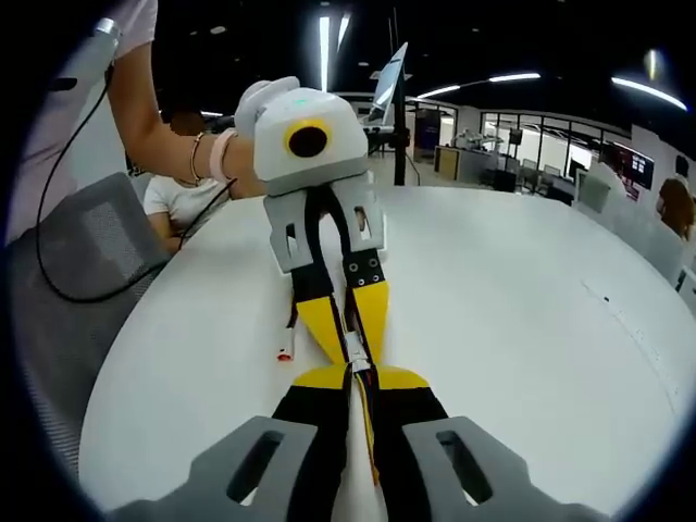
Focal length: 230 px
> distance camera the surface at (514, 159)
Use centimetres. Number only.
393.9
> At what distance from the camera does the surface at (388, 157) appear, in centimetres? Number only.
457.6
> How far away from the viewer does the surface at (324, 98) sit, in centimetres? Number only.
10.8
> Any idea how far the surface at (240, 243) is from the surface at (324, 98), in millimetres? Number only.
249
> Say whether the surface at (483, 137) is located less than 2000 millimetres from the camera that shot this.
No
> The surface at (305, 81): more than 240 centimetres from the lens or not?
Yes
